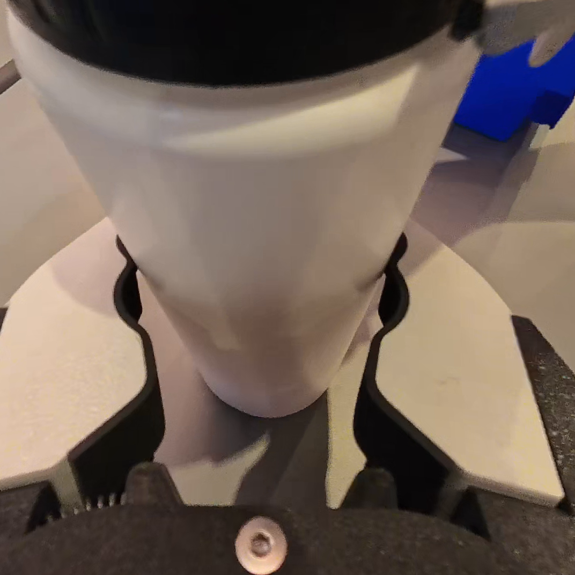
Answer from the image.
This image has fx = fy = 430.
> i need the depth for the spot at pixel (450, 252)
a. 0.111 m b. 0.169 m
a
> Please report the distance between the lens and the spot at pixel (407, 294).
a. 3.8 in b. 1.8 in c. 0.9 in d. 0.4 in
a
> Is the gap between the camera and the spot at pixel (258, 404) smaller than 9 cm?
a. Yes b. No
b
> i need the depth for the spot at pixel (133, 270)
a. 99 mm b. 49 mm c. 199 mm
a
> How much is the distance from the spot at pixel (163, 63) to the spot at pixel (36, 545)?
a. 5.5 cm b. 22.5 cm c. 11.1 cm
a
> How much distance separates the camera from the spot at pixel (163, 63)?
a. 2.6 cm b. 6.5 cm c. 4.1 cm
c
